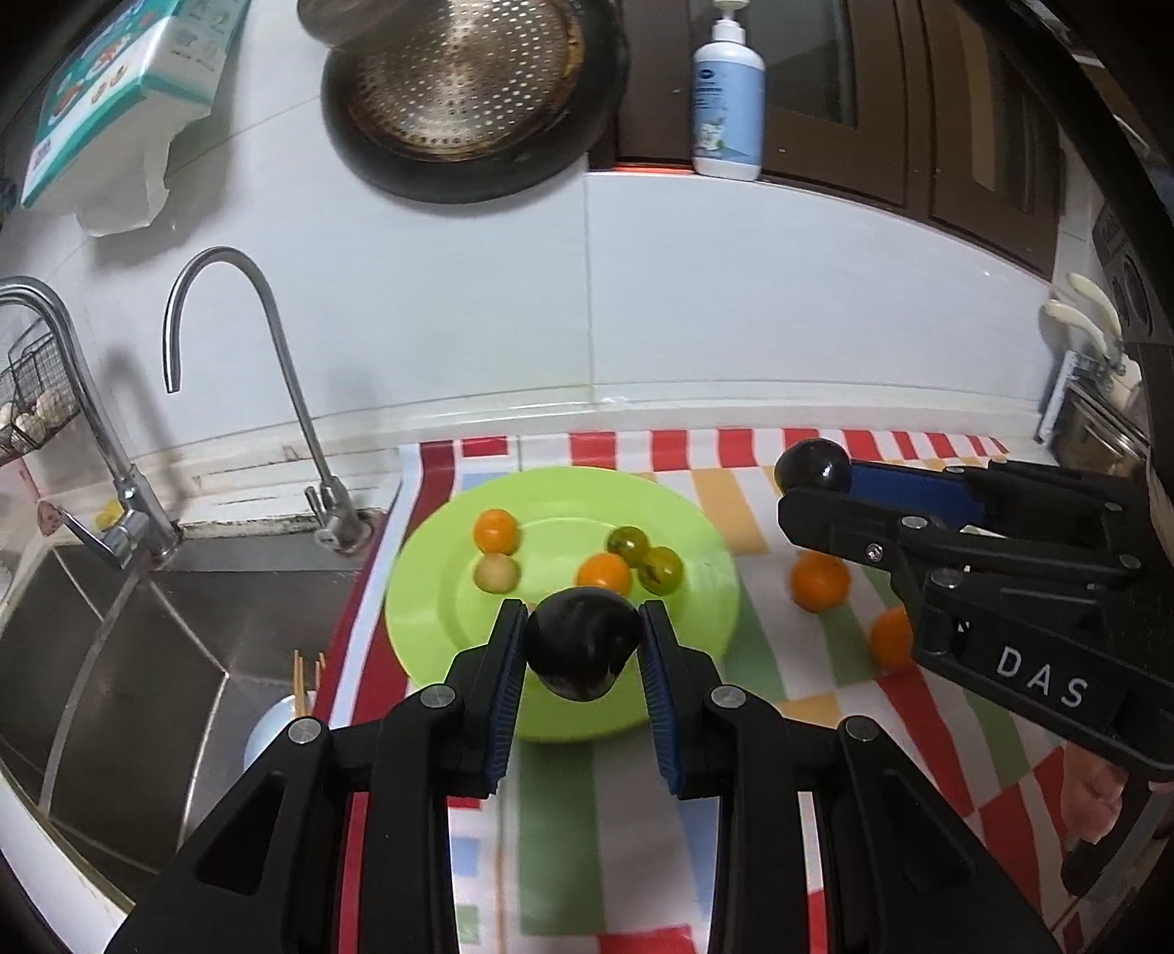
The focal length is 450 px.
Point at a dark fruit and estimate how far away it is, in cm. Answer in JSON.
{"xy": [580, 643], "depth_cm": 10.0}
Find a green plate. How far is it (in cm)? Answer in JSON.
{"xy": [705, 588], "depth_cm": 26.4}
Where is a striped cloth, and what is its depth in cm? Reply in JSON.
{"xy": [660, 844], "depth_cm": 15.9}
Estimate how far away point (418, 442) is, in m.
0.387
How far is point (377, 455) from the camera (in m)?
0.393
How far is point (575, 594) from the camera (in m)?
0.109
